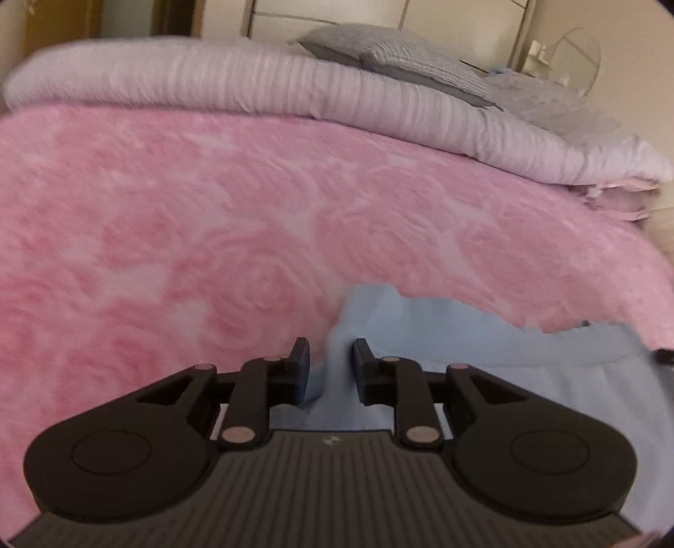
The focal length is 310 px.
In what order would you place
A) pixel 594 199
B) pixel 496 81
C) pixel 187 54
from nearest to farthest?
pixel 187 54 < pixel 594 199 < pixel 496 81

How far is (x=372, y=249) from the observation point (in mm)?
271

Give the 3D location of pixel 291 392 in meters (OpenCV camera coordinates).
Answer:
(-0.012, 0.038, 0.097)

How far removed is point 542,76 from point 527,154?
1.706 m

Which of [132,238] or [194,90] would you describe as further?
[194,90]

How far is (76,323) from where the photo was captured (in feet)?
0.485

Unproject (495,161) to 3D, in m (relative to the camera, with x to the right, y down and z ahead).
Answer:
(0.340, -0.236, 0.556)

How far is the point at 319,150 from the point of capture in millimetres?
404

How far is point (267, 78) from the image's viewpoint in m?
0.442

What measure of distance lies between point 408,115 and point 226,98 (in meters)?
0.314

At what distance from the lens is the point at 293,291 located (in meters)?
0.214

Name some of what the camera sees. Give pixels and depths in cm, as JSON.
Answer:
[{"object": "pink blanket", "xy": [211, 219], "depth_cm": 25.3}, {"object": "grey pillow", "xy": [392, 55], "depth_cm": 48.7}, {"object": "light blue garment", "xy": [485, 337], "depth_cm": 19.2}]

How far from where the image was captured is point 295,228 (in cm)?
26.7

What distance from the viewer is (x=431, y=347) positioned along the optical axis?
182 mm

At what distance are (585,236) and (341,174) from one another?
0.499 meters

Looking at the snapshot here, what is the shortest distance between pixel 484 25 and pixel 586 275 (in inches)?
87.12

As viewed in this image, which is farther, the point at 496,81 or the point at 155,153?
the point at 496,81

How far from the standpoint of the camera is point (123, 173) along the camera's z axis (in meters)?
0.285
